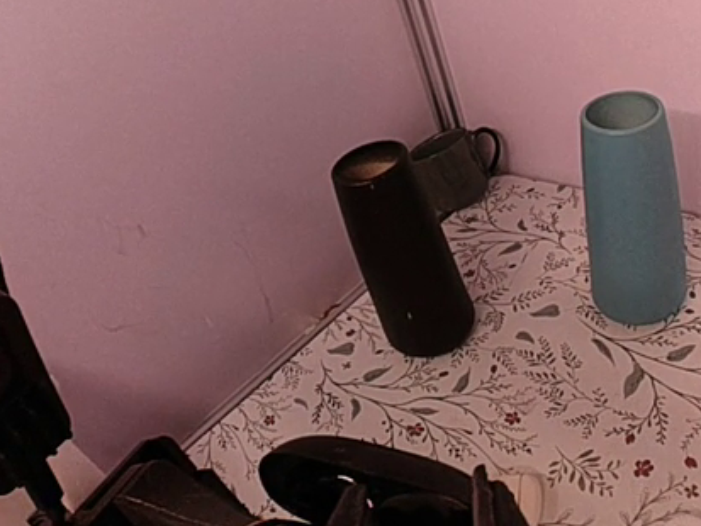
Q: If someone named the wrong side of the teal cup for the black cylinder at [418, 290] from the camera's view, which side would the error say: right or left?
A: Right.
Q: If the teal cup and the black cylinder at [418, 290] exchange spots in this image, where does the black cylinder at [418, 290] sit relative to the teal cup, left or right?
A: Right.
